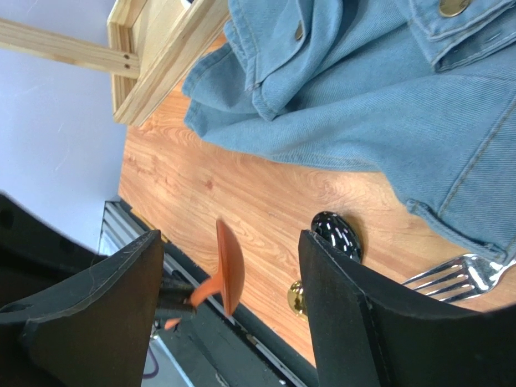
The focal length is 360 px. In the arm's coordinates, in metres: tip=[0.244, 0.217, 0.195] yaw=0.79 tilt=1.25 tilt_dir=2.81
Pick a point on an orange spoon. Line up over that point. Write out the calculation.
Orange spoon: pixel (226, 281)
Spot straight below the gripper: (429, 241)
Error right in the picture ~ -0.020 m
Error up in the picture ~ -0.020 m
Picture right, in the arm's axes = (cos(yaw), sin(yaw)) = (cos(0.79), sin(0.79)) = (0.704, 0.710)
Picture up, in the arm's axes = (-sin(yaw), cos(yaw)) = (-0.710, 0.704)
Move = error right * picture right + error up * picture up = -0.020 * (0.704, 0.710) + (-0.020) * (-0.710, 0.704) = (0.000, -0.028) m
New position = tip + move = (0.244, 0.217) + (0.000, -0.028) = (0.244, 0.189) m
Length of the move = sqrt(0.000**2 + (-0.028)**2) = 0.028 m
Lined up before moving (within 0.02 m)? 0.028 >= 0.02, so no
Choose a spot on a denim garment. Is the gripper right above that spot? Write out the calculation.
Denim garment: pixel (433, 98)
Spot straight below the gripper: (429, 241)
Error right in the picture ~ 0.027 m
Error up in the picture ~ 0.089 m
Picture right, in the arm's axes = (cos(yaw), sin(yaw)) = (cos(0.79), sin(0.79)) = (0.704, 0.710)
Picture up, in the arm's axes = (-sin(yaw), cos(yaw)) = (-0.710, 0.704)
Move = error right * picture right + error up * picture up = 0.027 * (0.704, 0.710) + 0.089 * (-0.710, 0.704) = (-0.044, 0.082) m
New position = tip + move = (0.244, 0.217) + (-0.044, 0.082) = (0.200, 0.299) m
Length of the move = sqrt((-0.044)**2 + 0.082**2) = 0.093 m
Lined up (within 0.02 m)? 0.093 >= 0.02, so no
